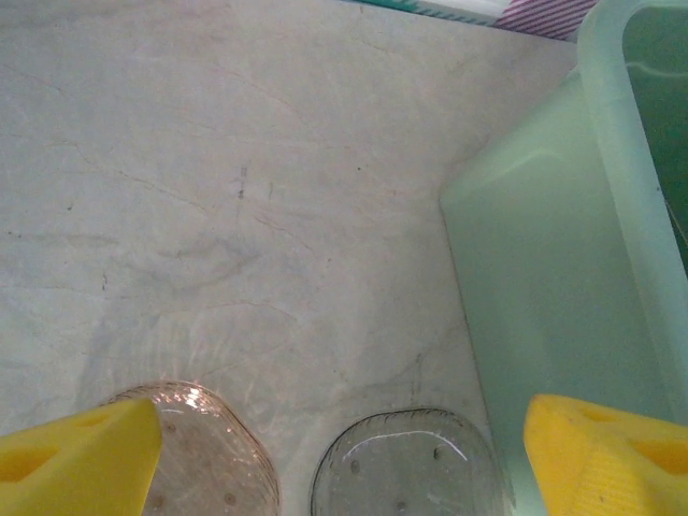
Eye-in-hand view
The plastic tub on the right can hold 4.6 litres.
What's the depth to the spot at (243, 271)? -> 31.1 cm
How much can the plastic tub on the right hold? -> 4.6 litres
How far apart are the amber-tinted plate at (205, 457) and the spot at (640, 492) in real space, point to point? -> 27.6 cm
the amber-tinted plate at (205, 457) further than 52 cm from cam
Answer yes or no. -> No
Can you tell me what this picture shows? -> Two yellow gripper fingers reach over a pale marbled surface with two see-through round-edged dishes and a green plastic tub.
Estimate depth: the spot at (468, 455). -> 32.8 cm
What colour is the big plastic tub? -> Pale green
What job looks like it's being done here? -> Possibly handling or sorting dishes
